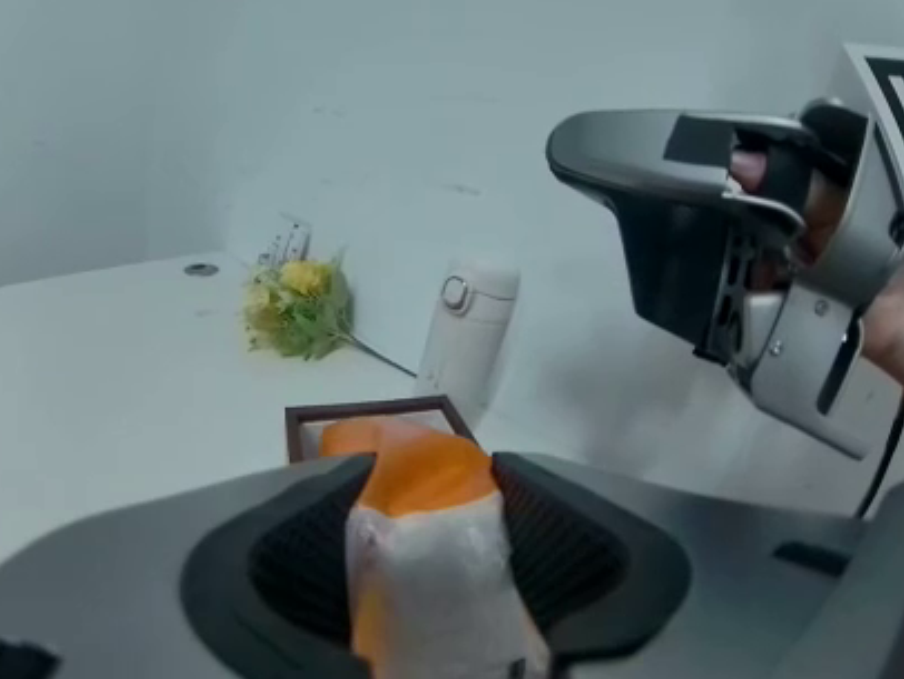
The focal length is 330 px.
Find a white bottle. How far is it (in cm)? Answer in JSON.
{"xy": [477, 294], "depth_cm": 24.0}
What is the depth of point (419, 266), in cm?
41.3
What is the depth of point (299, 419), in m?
0.209
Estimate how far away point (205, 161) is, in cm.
65.1
